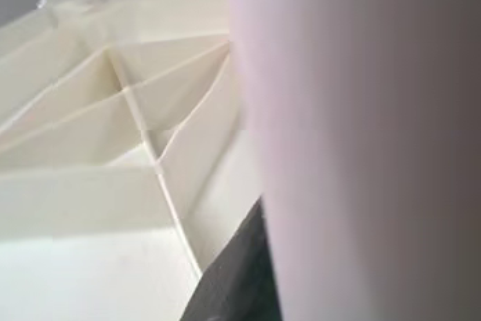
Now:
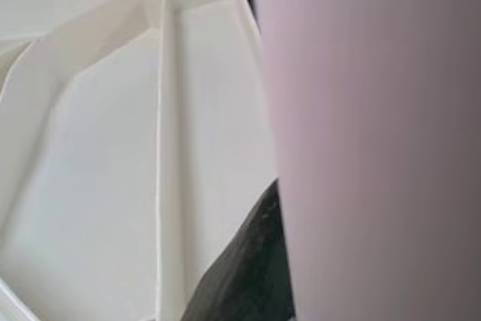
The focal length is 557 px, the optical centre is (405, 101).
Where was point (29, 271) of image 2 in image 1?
[205, 235]
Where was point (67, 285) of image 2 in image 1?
hidden
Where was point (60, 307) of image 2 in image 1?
hidden
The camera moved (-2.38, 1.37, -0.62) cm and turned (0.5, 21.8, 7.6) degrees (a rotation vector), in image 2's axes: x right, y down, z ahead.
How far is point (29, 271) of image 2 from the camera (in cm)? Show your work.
Same point in image 1: (205, 235)
Lens distortion: small
With the camera's turn undone = (205, 235) rotated by (-0.5, -21.8, -7.6) degrees = (-61, 322)
Disparity in x = -61 − 29 = -90 px
Pixels from centre = -61 − 405 = -466 px
Depth = (focal length × move right − pixels from centre × move ahead) / disparity = (557 × (-2.38) − (-466) × (-0.62)) / (-90) = (-1325.66 − 288.92) / (-90) = -1614.58 / (-90) = 17.9 cm
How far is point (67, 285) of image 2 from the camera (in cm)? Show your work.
Same point in image 1: hidden, so can't triangulate
Estimated depth ≈ 17.4 cm
